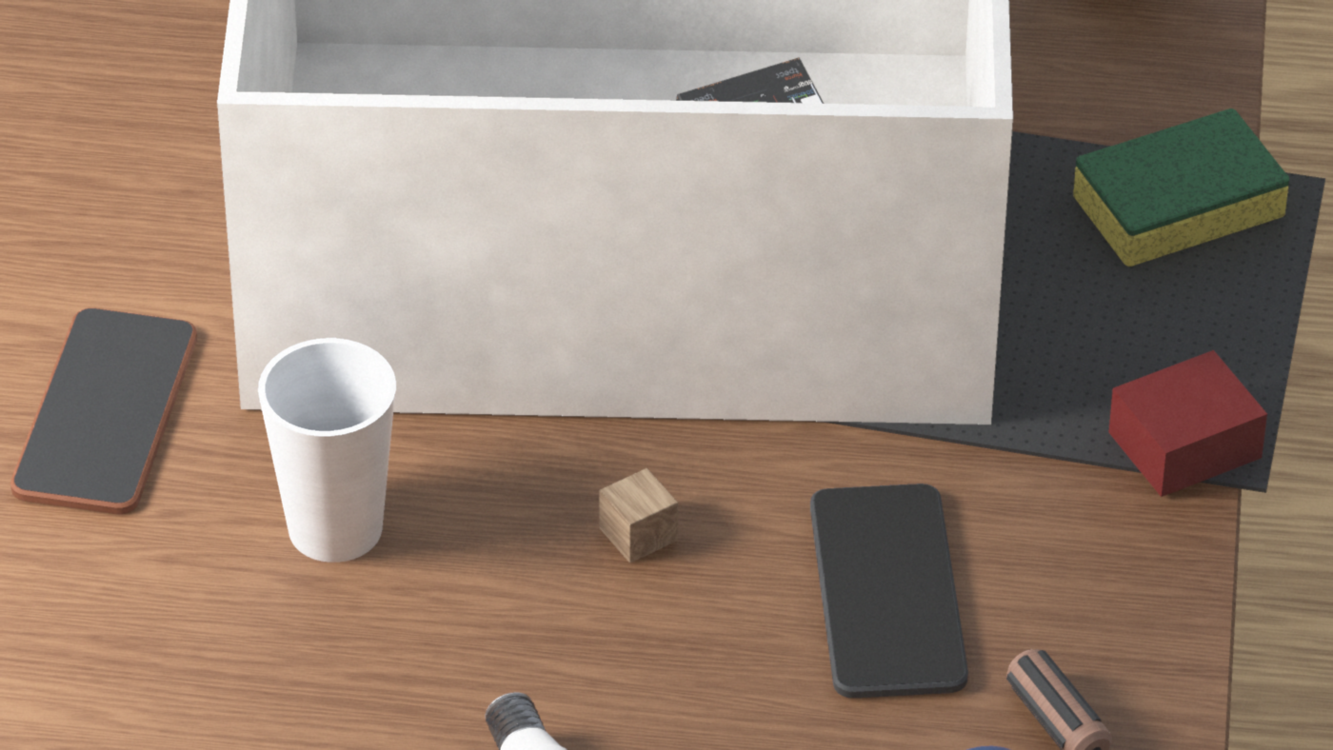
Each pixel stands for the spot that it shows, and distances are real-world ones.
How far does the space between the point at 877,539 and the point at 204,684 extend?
35.7 centimetres

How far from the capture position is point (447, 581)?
105.07 inches

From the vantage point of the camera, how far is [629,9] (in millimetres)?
2931

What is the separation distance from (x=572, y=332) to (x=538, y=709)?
0.707 ft

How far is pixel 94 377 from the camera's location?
9.057 feet

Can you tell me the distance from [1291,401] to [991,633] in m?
1.47

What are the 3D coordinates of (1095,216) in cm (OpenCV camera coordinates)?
(23.7, -8.8, 284.9)

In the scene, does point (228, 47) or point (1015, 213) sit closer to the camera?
point (228, 47)

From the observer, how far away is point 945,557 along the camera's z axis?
2.67 m

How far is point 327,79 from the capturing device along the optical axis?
2.93 m

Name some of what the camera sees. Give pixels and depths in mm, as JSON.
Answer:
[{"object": "cube", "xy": [638, 515], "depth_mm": 2662}, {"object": "phone", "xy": [887, 591], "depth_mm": 2654}]

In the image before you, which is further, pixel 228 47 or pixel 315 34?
pixel 315 34

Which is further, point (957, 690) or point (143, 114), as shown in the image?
point (143, 114)

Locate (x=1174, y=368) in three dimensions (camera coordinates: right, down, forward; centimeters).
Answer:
(26.9, -0.3, 273.0)

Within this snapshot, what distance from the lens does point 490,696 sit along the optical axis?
8.573 ft

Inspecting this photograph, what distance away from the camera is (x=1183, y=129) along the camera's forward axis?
2867 millimetres

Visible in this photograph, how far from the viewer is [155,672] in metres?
2.62

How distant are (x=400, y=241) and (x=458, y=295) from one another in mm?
48
